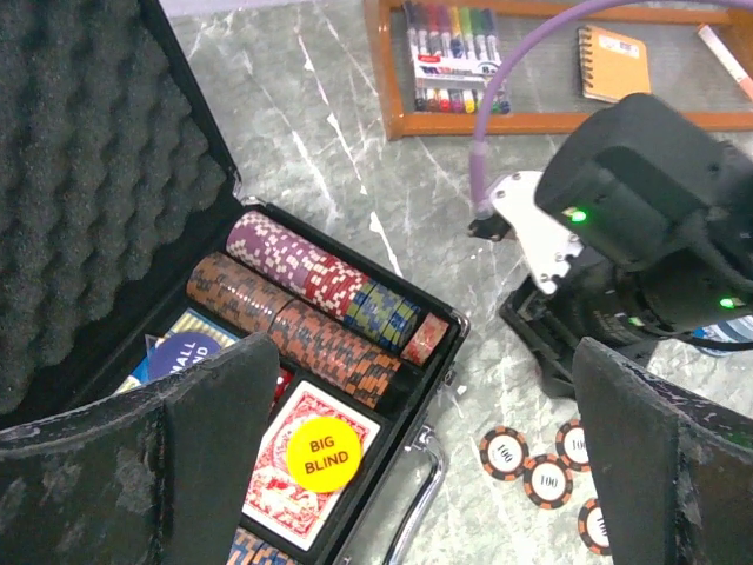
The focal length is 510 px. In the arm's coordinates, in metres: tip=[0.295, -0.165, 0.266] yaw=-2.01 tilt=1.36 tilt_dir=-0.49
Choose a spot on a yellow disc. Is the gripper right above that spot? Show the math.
Yellow disc: pixel (326, 446)
Where the gripper would land: (365, 457)
Offset right in the image ≈ -0.027 m
Offset up in the image ≈ 0.005 m
Image right, in the arm's axes = (cos(yaw), sin(yaw)) = (cos(-2.01), sin(-2.01)) = (-0.425, -0.905)
Image up, in the arm's axes = (-sin(yaw), cos(yaw)) = (0.905, -0.425)
Move = offset right × image right + offset up × image up = -0.027 × (-0.425, -0.905) + 0.005 × (0.905, -0.425) = (0.016, 0.022) m
New position = tip + move = (0.295, -0.165) + (0.016, 0.022) = (0.311, -0.143) m
Distance to move = √(0.016² + 0.022²) = 0.027 m
Lined up (within 0.02 m)? 0.027 ≥ 0.02, so no
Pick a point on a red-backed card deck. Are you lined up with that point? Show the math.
Red-backed card deck: pixel (288, 509)
Where the gripper would land: (365, 457)
Offset right in the image ≈ -0.047 m
Offset up in the image ≈ -0.034 m
Image right, in the arm's axes = (cos(yaw), sin(yaw)) = (cos(-2.01), sin(-2.01)) = (-0.425, -0.905)
Image up, in the arm's axes = (-sin(yaw), cos(yaw)) = (0.905, -0.425)
Move = offset right × image right + offset up × image up = -0.047 × (-0.425, -0.905) + (-0.034) × (0.905, -0.425) = (-0.011, 0.057) m
New position = tip + move = (0.295, -0.165) + (-0.011, 0.057) = (0.284, -0.108) m
Distance to move = √((-0.011)² + 0.057²) = 0.058 m
Lined up (within 0.02 m)? 0.058 ≥ 0.02, so no
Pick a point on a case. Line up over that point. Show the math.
Case: pixel (94, 179)
Where the gripper would land: (365, 457)
Offset right in the image ≈ -0.174 m
Offset up in the image ≈ 0.134 m
Image right, in the arm's axes = (cos(yaw), sin(yaw)) = (cos(-2.01), sin(-2.01)) = (-0.425, -0.905)
Image up, in the arm's axes = (-sin(yaw), cos(yaw)) = (0.905, -0.425)
Move = offset right × image right + offset up × image up = -0.174 × (-0.425, -0.905) + 0.134 × (0.905, -0.425) = (0.195, 0.101) m
New position = tip + move = (0.295, -0.165) + (0.195, 0.101) = (0.490, -0.064) m
Distance to move = √(0.195² + 0.101²) = 0.220 m
Lined up to begin with (within 0.02 m)? 0.220 ≥ 0.02, so no
